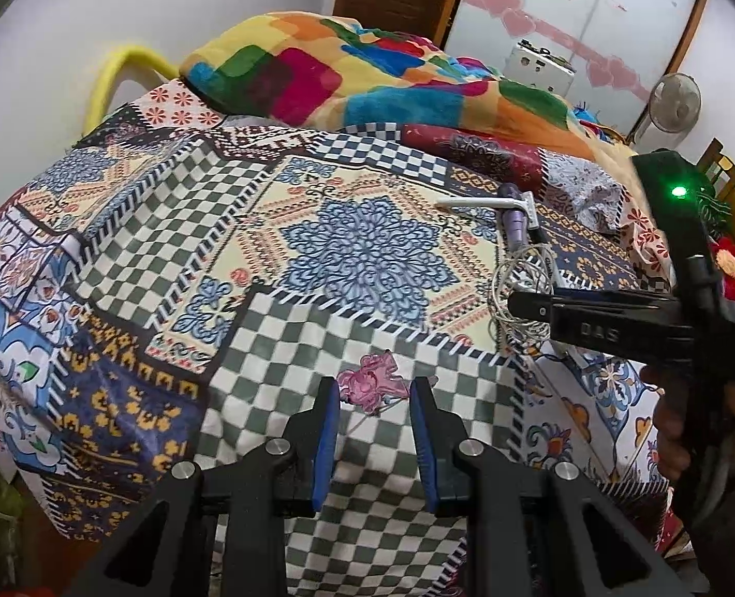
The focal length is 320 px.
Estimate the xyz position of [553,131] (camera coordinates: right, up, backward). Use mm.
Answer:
(291, 269, -390)

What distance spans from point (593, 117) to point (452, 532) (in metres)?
1.340

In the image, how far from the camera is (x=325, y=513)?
0.539 feet

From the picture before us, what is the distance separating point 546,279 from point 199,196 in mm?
328

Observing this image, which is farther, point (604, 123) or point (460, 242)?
point (604, 123)

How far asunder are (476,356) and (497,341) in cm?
2.3

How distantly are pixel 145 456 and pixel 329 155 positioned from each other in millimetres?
319

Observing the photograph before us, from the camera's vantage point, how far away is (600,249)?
315 millimetres

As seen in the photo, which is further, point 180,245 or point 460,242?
point 460,242

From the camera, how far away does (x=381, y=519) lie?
0.166 meters

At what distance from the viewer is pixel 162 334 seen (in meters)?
0.174

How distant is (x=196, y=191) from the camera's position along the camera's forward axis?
0.257 m

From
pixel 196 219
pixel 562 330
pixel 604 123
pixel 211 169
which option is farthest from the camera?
pixel 604 123

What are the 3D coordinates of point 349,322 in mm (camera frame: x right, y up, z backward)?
(-11, -15, -201)

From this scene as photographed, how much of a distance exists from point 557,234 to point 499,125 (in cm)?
20.1

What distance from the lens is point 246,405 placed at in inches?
6.29

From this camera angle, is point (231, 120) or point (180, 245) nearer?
point (180, 245)

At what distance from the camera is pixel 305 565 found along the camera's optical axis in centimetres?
15.6

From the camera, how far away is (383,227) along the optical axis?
10.16 inches

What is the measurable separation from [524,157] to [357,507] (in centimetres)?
45.3

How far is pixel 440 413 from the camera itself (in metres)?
0.092

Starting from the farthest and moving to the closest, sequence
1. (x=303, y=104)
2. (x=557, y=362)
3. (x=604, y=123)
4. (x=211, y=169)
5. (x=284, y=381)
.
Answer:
1. (x=604, y=123)
2. (x=303, y=104)
3. (x=211, y=169)
4. (x=557, y=362)
5. (x=284, y=381)

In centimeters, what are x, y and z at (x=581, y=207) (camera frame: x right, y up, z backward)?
(31.1, 13.7, -37.6)
